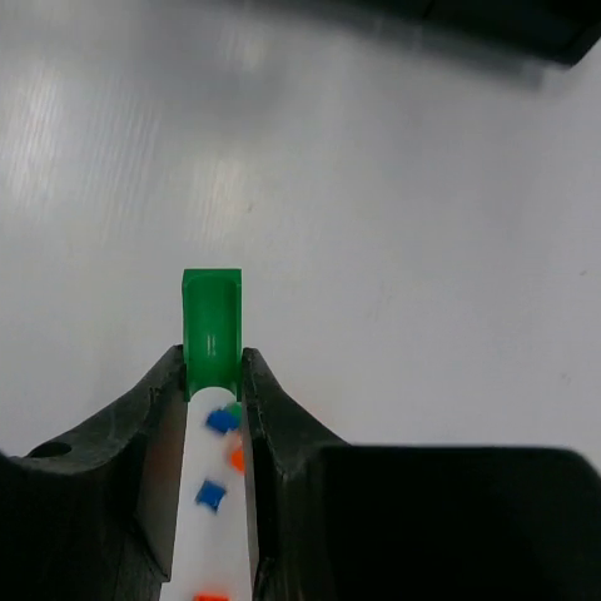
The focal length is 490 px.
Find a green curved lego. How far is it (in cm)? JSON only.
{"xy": [212, 291], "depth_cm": 13.1}
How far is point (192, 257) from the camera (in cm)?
32.1
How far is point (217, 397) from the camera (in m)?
0.102
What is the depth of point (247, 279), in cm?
32.8
